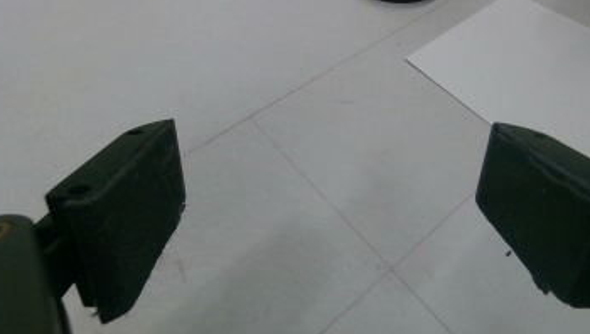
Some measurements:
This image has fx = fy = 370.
<question>Does the camera see the spot at pixel <418, 284> from a shorter distance than the spot at pixel <337, 14>?</question>
<answer>yes</answer>
<question>How far would I have to move to get from the paper at <558, 75> to the spot at pixel <177, 279> in a straight line, in cm?</question>
<answer>Straight line: 21.2 centimetres.</answer>
<question>What depth would a depth sensor at the camera report for the paper at <558, 75>, in cm?</question>
<answer>Approximately 19.0 centimetres.</answer>
<question>camera distance: the spot at pixel <17, 171> less than the spot at pixel <152, 36>?</question>
<answer>yes</answer>
